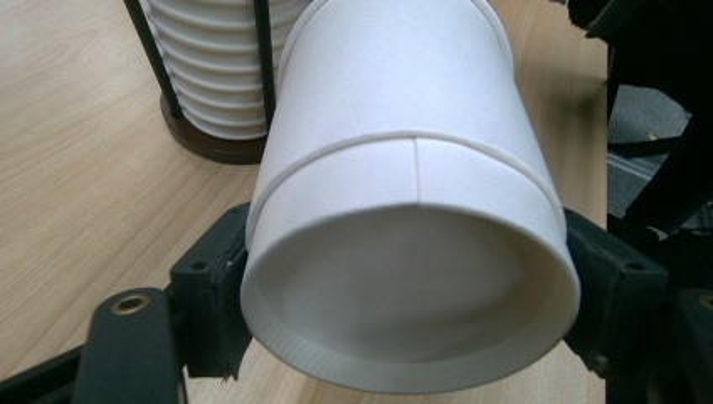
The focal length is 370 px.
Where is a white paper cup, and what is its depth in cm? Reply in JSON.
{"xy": [382, 175], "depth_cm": 5.7}
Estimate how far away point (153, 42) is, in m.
0.191
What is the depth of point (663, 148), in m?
1.081
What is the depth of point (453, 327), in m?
0.085
